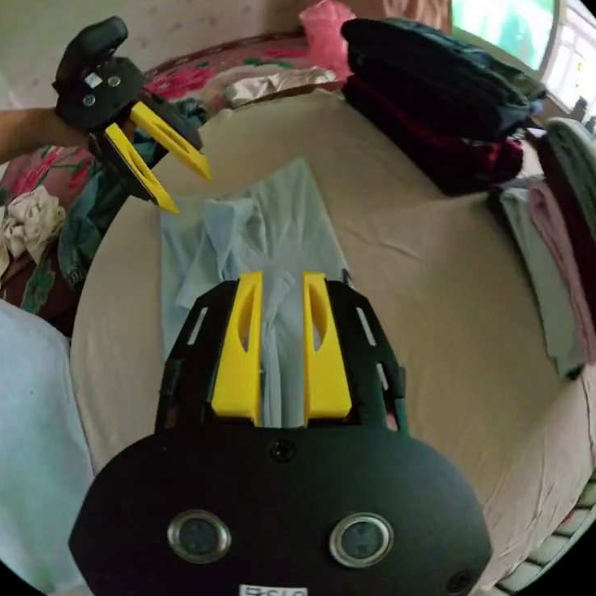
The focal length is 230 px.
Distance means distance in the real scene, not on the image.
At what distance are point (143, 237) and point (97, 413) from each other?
0.286 meters

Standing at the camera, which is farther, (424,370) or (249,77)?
(249,77)

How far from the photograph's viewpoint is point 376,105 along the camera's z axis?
1.164 ft

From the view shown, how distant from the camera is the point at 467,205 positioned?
321 mm

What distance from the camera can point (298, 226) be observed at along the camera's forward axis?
0.308 meters

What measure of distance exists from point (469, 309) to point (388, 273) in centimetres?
13.1

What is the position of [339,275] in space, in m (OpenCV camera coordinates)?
(0.053, -0.028, 0.284)

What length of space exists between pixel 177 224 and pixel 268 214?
0.489 feet

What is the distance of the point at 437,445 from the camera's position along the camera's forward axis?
0.216 metres

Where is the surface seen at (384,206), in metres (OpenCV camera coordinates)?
(0.135, -0.138, 0.318)

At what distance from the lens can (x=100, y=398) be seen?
23.1 centimetres

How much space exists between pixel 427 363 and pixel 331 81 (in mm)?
788

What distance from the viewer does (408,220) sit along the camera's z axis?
31.0 cm

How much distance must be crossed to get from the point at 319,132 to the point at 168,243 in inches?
14.07

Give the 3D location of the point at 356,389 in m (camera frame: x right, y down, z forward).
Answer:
(0.019, 0.029, 0.068)

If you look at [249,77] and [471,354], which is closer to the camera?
[471,354]

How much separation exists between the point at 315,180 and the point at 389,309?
0.229m

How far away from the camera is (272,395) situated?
0.237 m

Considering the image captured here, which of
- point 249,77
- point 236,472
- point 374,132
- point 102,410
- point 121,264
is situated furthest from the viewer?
point 249,77

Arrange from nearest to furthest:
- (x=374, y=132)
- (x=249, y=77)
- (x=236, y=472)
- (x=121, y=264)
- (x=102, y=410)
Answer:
1. (x=236, y=472)
2. (x=102, y=410)
3. (x=121, y=264)
4. (x=374, y=132)
5. (x=249, y=77)

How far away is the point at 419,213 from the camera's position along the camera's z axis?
0.314m

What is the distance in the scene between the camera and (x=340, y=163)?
349mm

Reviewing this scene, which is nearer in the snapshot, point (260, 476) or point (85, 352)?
point (260, 476)
